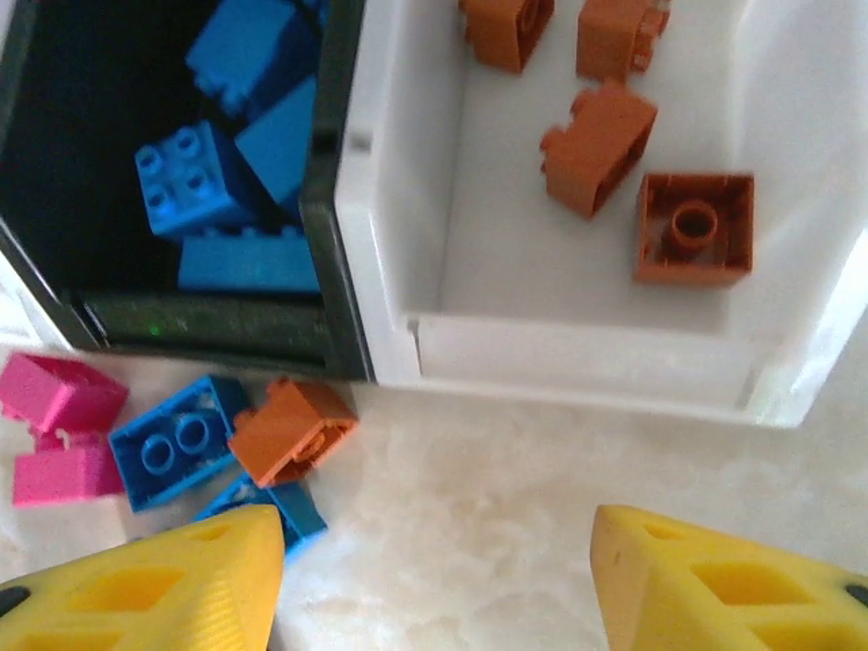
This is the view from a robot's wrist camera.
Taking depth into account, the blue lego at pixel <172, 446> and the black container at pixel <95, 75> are 13.5 centimeters apart.
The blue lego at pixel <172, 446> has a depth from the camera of 19.3 centimeters.
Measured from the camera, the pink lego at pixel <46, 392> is 19.8 centimeters away.
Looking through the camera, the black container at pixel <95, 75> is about 18.6 centimeters away.
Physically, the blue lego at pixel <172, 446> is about 5.2 centimeters in length.
